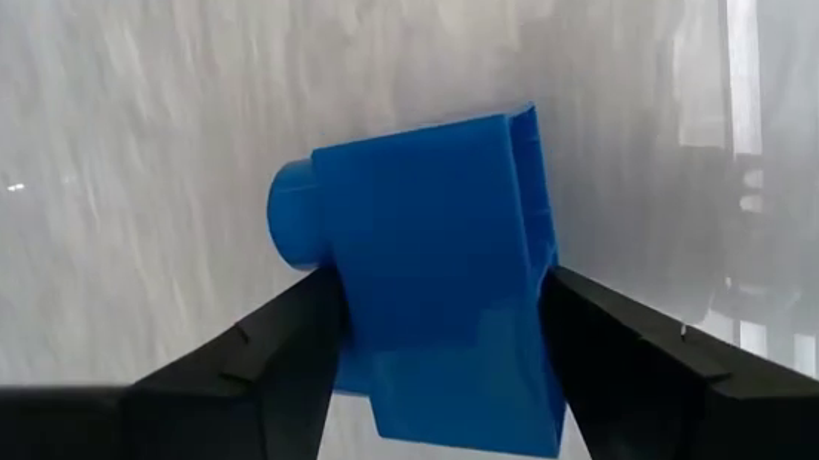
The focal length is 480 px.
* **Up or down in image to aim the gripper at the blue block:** up
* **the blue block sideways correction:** left by 0.004 m
